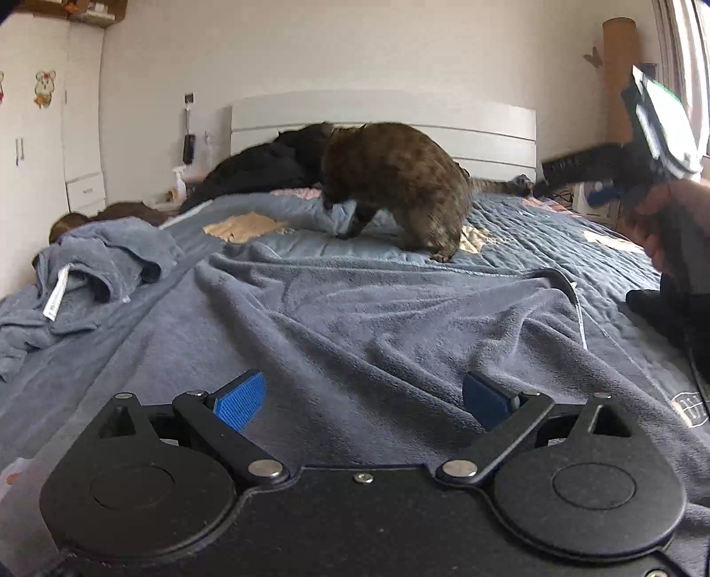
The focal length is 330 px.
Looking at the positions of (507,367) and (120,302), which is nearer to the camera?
(507,367)

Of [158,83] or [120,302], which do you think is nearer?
[120,302]

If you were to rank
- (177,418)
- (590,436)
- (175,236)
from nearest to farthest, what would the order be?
(590,436)
(177,418)
(175,236)

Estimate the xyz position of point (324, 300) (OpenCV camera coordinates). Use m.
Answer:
(-0.052, 0.008, 0.444)

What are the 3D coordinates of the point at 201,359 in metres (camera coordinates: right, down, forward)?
(-0.170, 0.069, 0.314)

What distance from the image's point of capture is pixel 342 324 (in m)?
0.393

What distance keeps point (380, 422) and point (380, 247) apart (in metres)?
0.478

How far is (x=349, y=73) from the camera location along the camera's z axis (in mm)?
1480

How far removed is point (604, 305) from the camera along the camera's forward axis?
0.449m

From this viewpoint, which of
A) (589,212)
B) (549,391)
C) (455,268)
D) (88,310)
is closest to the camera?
(549,391)

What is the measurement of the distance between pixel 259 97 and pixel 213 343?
162.5cm

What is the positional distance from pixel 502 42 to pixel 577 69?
1.721ft

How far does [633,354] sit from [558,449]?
42.1 centimetres

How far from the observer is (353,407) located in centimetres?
26.4

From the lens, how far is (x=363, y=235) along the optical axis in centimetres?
75.9

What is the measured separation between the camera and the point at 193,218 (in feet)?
2.839

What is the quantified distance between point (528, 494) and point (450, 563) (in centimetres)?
2.2

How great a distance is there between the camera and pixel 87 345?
1.068 ft

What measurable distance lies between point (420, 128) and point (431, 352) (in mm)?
1516

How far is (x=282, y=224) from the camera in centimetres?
82.9

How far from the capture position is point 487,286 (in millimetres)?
494

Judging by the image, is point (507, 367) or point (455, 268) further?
point (455, 268)

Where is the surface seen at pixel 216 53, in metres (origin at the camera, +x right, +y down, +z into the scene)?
(-0.843, -1.382, 1.399)
